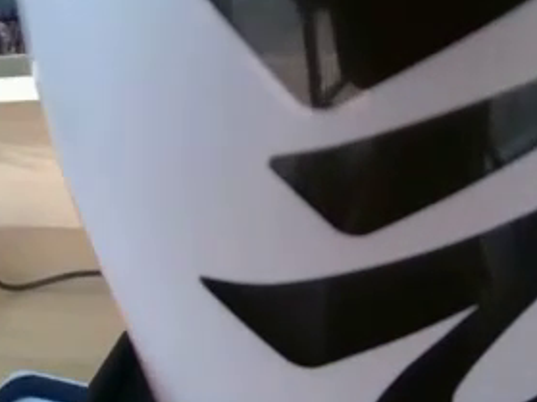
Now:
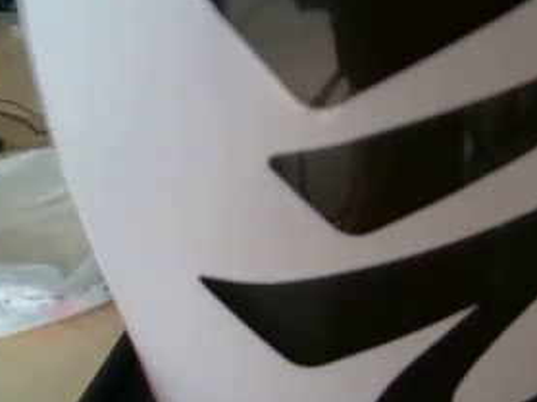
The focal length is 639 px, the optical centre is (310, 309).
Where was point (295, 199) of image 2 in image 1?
moved
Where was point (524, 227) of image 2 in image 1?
on the gripper
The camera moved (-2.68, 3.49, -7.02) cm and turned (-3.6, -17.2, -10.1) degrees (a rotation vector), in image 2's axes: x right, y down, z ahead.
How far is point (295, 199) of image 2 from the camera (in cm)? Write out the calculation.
In image 1: it moved, so can't triangulate
Depth ≈ 5.0 cm
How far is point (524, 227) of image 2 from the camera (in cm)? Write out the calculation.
In image 1: it moves with the camera, so can't triangulate
Depth ≈ 5.2 cm
